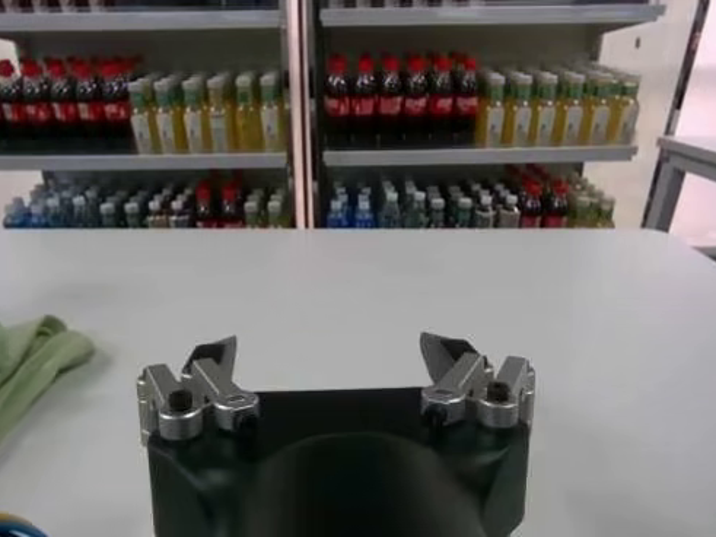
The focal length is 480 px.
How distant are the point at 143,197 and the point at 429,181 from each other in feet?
3.004

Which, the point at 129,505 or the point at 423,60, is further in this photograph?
the point at 423,60

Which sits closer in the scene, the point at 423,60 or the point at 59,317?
the point at 59,317

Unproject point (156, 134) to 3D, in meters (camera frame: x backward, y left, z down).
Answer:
(-1.331, 0.564, -0.372)

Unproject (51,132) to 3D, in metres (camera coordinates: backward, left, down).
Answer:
(-1.322, 0.862, -0.383)

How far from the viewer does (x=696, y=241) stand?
219.7 centimetres

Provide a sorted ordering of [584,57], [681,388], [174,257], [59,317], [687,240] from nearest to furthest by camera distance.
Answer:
1. [681,388]
2. [59,317]
3. [174,257]
4. [584,57]
5. [687,240]

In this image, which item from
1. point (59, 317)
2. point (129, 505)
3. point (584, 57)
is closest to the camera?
point (129, 505)

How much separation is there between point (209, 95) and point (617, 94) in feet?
3.647

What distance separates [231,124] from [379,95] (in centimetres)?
41.9

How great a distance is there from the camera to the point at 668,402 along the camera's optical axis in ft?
1.071

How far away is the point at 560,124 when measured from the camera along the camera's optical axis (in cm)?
135.6

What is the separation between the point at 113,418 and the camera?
0.990 feet

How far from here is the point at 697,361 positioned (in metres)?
0.367

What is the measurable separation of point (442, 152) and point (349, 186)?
0.364 metres

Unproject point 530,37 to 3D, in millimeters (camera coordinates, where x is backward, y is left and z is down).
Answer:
(-1553, -544, -732)

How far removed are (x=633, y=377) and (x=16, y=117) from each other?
1557mm

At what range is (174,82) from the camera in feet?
4.418

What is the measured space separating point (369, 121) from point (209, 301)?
1022 millimetres

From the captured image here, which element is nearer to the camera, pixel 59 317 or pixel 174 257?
pixel 59 317

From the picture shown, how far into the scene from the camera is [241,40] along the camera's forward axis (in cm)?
151.0

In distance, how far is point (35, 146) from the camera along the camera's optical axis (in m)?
1.333

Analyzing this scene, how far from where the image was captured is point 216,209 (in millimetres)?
1433
